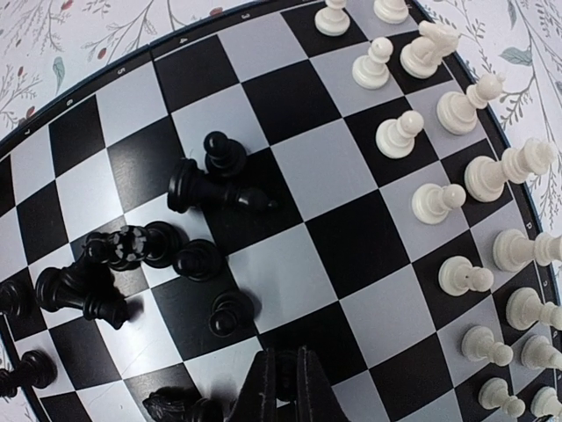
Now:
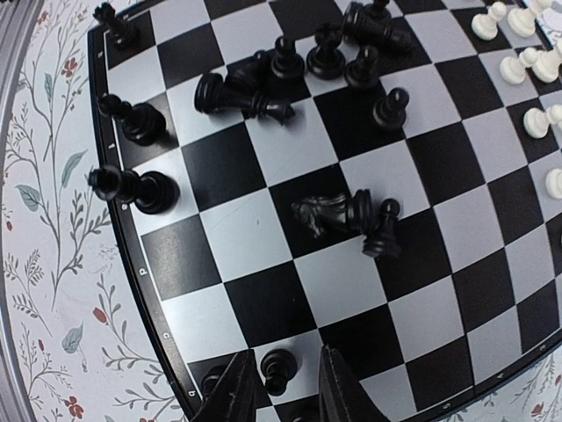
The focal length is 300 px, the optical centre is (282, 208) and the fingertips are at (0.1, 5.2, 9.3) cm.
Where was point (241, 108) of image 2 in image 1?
[78, 309]
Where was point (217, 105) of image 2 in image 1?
[56, 306]
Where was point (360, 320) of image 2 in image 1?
out of view
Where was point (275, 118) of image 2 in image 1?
[108, 322]
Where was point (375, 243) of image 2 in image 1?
out of view
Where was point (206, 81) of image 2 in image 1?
[42, 282]
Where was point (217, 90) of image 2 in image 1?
[53, 290]
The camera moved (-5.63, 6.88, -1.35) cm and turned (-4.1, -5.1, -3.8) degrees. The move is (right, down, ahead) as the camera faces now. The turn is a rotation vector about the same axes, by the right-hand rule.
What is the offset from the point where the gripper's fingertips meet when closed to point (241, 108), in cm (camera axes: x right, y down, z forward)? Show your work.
Same point in image 1: (78, 309)
Lens distortion: too large to triangulate
Estimated depth ≈ 11.8 cm
Right of the camera ≈ -1.7 cm
Down from the camera ≈ -4.1 cm
Offset = (right, down, depth) − fingertips = (-1.7, -4.1, 11.8) − (0.1, 5.2, 9.3) = (-1.8, -9.3, 2.5) cm
Would closing now pinch that exact spot? no
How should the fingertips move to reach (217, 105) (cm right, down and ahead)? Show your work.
Same point in image 1: (56, 306)
Lens distortion: too large to triangulate
Estimated depth ≈ 11.7 cm
Right of the camera ≈ -2.7 cm
Down from the camera ≈ -4.3 cm
Offset = (right, down, depth) − fingertips = (-2.7, -4.3, 11.7) − (0.1, 5.2, 9.3) = (-2.8, -9.5, 2.4) cm
Would closing now pinch that exact spot? no
